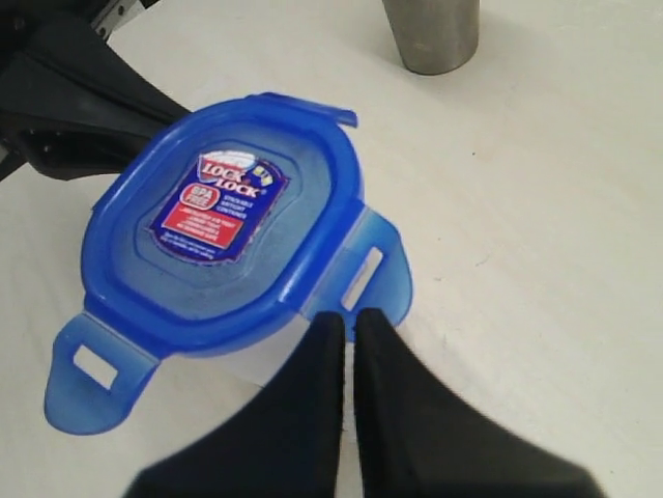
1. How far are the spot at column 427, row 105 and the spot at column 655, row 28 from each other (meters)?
about 0.165 m
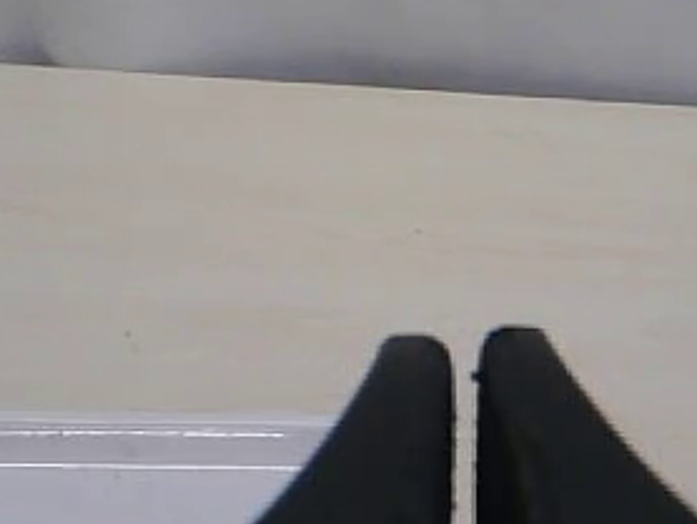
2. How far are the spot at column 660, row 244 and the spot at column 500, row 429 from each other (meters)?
about 0.482 m
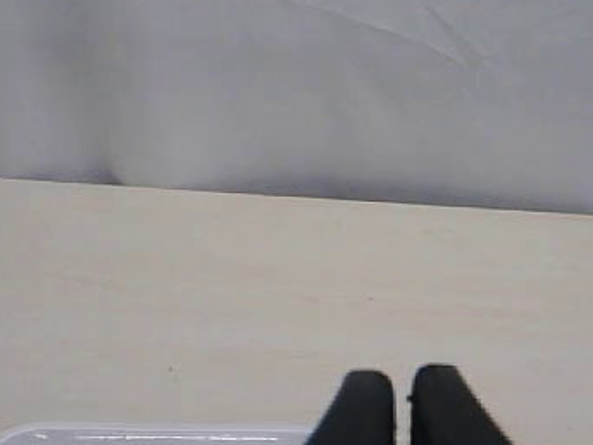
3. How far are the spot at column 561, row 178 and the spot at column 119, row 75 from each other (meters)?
about 0.357 m
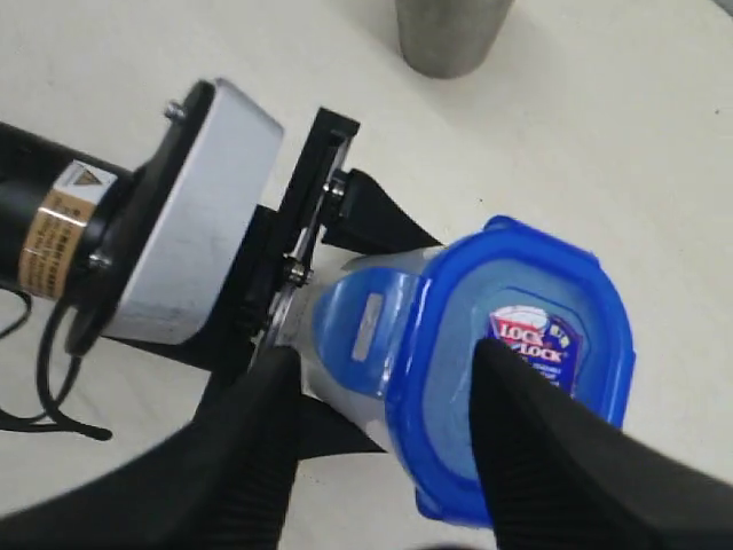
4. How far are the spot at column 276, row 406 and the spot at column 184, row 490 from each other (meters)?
about 0.032 m
